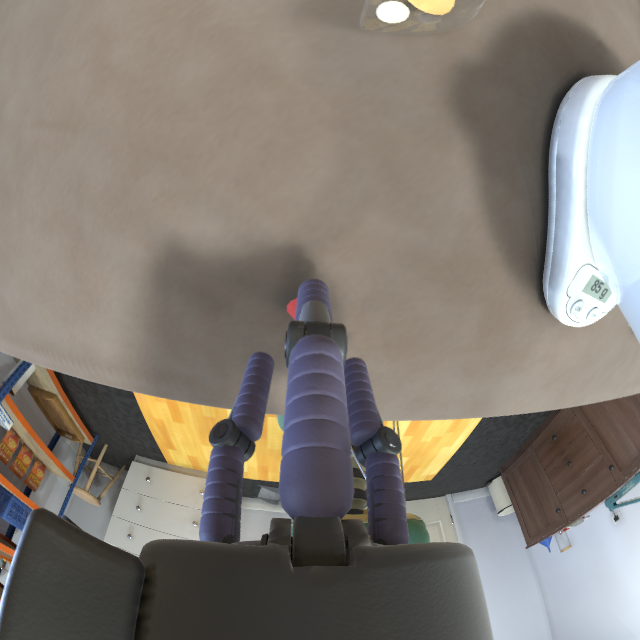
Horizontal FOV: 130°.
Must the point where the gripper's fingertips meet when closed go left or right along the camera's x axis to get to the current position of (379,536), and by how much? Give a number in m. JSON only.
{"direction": "right", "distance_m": 0.024}

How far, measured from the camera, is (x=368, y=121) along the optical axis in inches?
4.31

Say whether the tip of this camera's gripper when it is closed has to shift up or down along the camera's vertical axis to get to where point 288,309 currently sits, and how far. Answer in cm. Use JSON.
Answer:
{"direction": "up", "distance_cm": 2.3}

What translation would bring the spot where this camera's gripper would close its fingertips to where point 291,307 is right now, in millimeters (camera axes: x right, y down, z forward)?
(-11, -25, 30)

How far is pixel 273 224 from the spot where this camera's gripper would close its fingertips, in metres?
0.069

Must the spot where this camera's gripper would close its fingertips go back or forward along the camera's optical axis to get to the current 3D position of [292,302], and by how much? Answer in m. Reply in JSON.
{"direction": "forward", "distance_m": 0.027}

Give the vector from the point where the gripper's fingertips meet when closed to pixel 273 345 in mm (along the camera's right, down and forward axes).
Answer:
(-25, -1, 48)

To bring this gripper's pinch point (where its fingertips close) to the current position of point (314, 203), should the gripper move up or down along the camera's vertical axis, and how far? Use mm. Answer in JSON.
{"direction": "up", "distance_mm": 75}

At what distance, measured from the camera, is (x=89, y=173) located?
0.110 m

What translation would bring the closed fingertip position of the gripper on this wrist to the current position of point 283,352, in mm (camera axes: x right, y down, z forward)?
(-19, 4, 51)

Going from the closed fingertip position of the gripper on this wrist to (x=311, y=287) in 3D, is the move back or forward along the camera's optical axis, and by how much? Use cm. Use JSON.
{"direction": "back", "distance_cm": 1.8}

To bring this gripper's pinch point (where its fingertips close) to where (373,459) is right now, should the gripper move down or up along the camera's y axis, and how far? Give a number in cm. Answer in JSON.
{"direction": "down", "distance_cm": 3.7}

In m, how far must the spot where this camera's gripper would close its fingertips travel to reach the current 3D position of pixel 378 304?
0.058

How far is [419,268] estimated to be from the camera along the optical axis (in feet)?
0.496

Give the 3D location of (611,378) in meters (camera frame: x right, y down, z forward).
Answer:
(0.395, 0.079, 0.227)

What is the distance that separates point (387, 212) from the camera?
0.134 metres

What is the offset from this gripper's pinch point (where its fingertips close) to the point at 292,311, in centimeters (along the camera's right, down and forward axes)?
(-1.1, -2.2, 3.2)
